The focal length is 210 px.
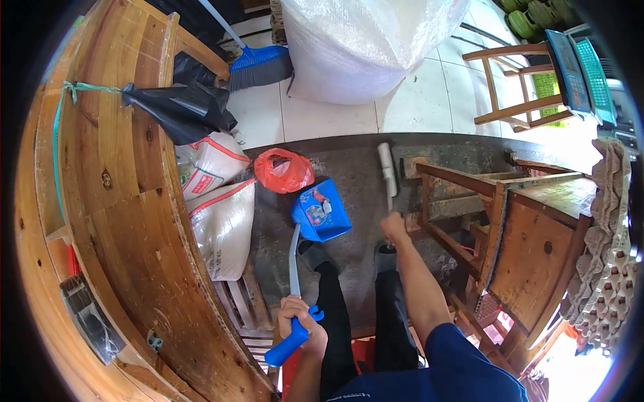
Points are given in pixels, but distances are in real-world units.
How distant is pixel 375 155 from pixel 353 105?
9.75 inches

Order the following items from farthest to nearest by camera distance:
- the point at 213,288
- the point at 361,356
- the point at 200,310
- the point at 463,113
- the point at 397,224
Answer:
the point at 463,113 > the point at 361,356 > the point at 397,224 > the point at 213,288 > the point at 200,310

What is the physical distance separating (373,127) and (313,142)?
0.265 metres

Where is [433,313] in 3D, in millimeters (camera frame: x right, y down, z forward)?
(197, 199, 319)

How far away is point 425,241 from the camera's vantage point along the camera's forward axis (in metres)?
1.007

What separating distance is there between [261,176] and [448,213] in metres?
0.794

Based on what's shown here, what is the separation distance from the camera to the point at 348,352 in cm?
57.4

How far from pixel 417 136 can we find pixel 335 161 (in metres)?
0.406

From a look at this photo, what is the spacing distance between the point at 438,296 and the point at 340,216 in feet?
2.151

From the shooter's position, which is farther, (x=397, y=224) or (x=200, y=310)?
(x=397, y=224)

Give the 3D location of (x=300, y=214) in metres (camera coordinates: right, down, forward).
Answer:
(-0.123, 0.024, 0.873)

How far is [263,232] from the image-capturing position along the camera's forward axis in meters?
0.979

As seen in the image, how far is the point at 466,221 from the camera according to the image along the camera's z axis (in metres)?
0.942

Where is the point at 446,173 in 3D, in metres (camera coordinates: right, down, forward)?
(0.404, -0.123, 0.627)

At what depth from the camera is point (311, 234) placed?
2.885ft

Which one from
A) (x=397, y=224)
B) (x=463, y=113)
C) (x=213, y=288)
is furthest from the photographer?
(x=463, y=113)

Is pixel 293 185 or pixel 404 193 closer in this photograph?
pixel 293 185

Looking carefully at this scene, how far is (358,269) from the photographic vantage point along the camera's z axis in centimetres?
105.6

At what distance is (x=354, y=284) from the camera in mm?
1080

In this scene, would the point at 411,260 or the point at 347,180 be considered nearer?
the point at 411,260

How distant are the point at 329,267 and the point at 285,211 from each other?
0.329m

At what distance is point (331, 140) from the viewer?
0.861m

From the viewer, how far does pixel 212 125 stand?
0.432 meters
